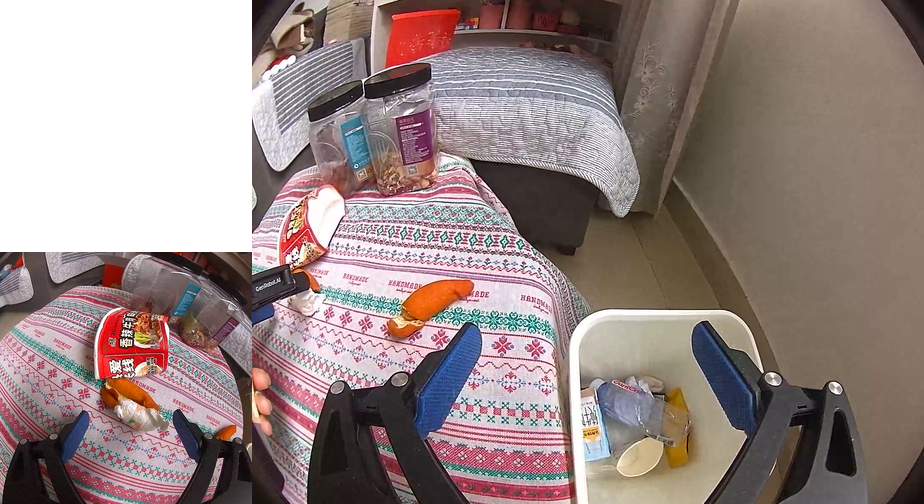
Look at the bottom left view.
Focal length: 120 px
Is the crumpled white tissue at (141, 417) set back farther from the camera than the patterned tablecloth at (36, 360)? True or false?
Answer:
false
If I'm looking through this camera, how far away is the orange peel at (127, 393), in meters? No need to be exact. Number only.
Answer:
0.14
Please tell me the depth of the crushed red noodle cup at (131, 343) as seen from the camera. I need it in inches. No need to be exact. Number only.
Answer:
5
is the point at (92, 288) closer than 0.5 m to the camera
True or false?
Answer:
true
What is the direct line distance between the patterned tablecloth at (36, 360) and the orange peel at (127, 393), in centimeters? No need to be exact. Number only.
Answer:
15
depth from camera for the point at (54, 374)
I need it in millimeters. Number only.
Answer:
147
